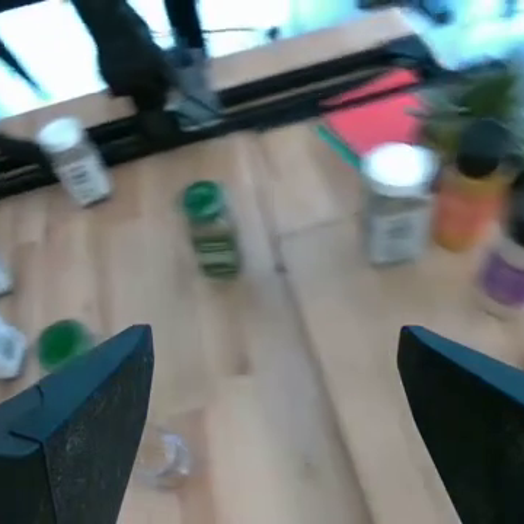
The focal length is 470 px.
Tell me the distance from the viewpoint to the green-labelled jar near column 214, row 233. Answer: 17.4 inches.
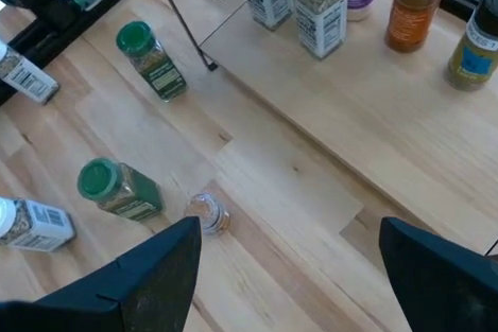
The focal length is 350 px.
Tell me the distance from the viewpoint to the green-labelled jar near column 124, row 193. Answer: 14.0 inches.
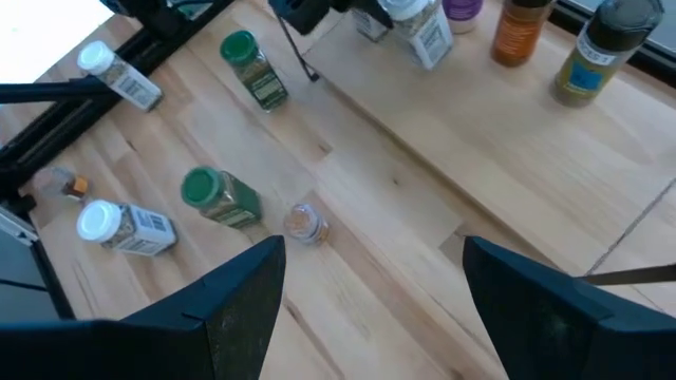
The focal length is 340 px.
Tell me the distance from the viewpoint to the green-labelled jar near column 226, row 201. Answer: 14.2 inches.
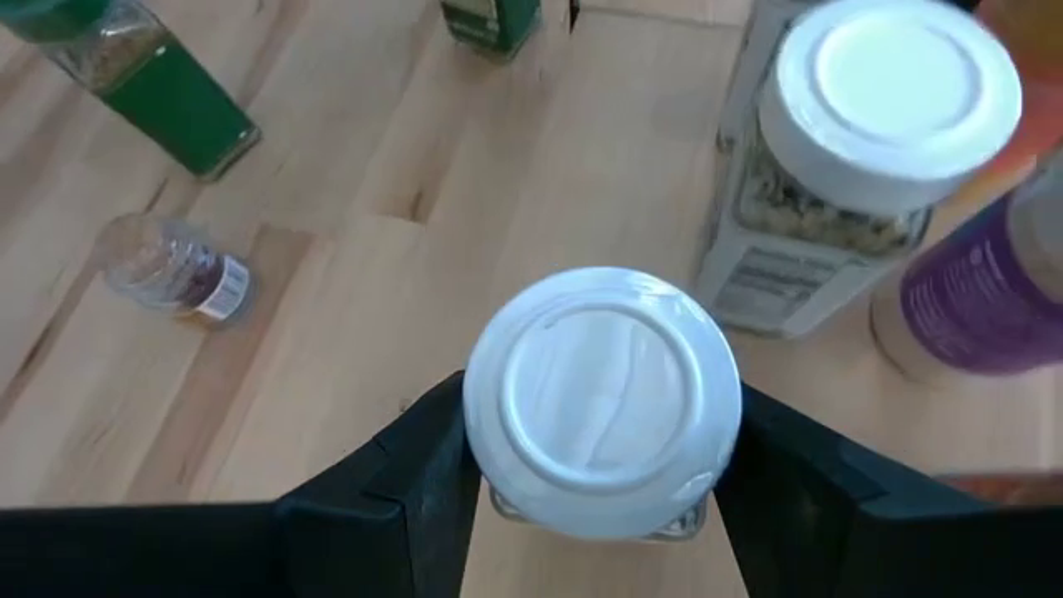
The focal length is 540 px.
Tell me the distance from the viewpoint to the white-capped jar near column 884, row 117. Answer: 3.9 inches.
